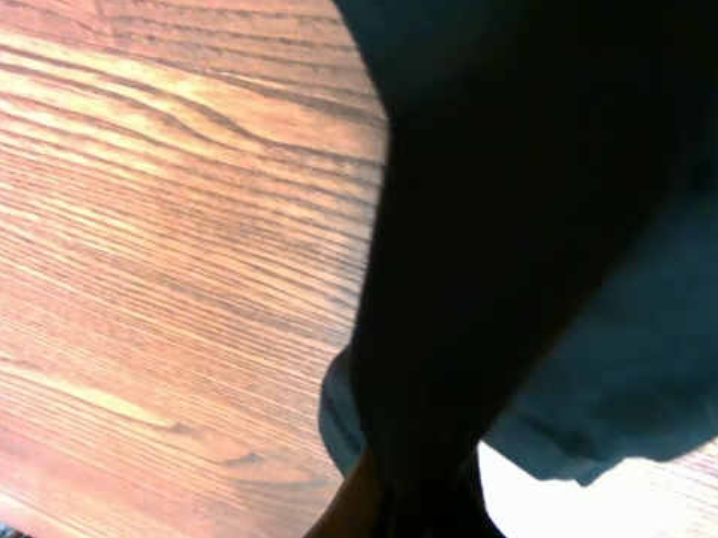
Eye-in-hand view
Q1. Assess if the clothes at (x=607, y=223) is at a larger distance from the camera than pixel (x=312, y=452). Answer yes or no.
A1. No.

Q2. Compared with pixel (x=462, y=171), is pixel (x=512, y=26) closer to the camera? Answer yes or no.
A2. Yes.

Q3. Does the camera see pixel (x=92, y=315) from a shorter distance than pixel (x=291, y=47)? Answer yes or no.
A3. No.

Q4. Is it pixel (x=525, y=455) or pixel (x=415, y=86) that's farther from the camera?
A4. It's pixel (x=525, y=455).

